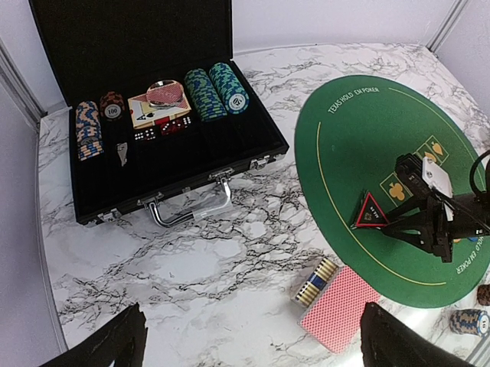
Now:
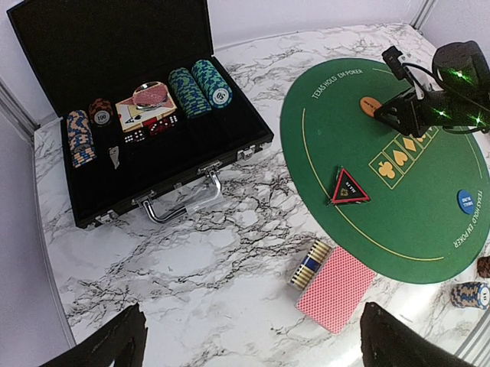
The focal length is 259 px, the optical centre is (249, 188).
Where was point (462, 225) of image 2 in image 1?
[465, 252]
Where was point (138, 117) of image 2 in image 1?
[151, 115]
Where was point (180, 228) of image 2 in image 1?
[185, 234]
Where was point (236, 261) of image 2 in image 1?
[241, 272]
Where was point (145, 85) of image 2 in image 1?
[160, 82]
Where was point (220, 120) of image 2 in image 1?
[235, 126]
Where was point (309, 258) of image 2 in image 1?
[316, 275]
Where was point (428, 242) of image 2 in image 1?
[432, 267]
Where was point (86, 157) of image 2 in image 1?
[93, 151]
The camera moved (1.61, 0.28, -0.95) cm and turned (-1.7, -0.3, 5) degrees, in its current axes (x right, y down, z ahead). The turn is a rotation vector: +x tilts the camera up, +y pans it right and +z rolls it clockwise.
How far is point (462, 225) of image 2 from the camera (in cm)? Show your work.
Same point in image 1: (465, 252)
Lens distortion: too large to triangulate
Depth ≈ 34.7 cm
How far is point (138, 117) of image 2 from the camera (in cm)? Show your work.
Same point in image 1: (151, 115)
Lens distortion: too large to triangulate
Depth ≈ 36.1 cm
